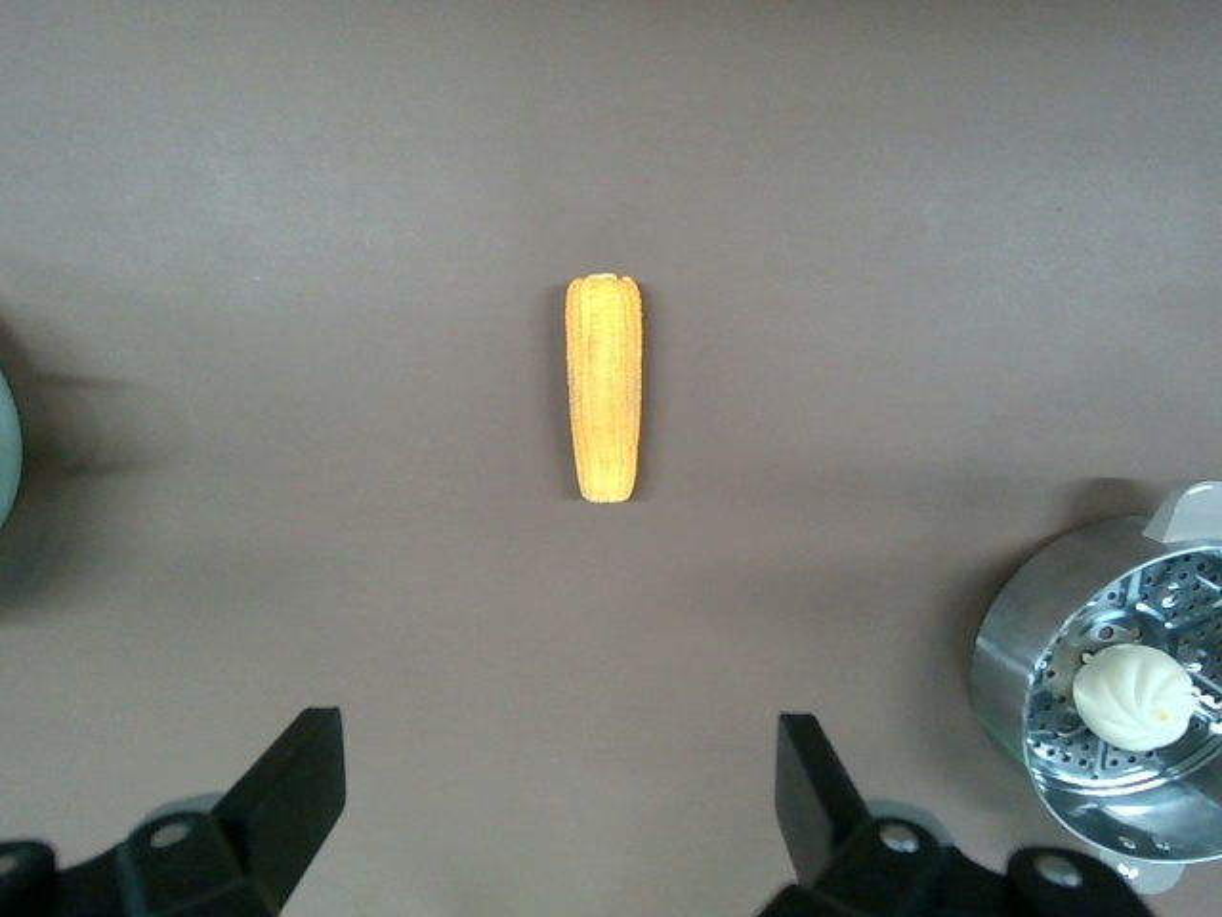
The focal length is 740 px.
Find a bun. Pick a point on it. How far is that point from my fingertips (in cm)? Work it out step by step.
Where the fingertips would meet: at (567, 730), depth ≈ 16.4 cm
Bun: at (1133, 694), depth ≈ 54.4 cm
Ahead = object depth - fingertip depth = 54.4 - 16.4 = 38.0 cm
Right of the fingertips ≈ 39.6 cm
Down from the fingertips ≈ 11.4 cm
Distance = √(ahead² + right² + down²) = √(38.0² + 39.6² + 11.4²) = 56.1 cm
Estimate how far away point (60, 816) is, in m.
0.60
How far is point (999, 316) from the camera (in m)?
0.53
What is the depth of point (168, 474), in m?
0.54
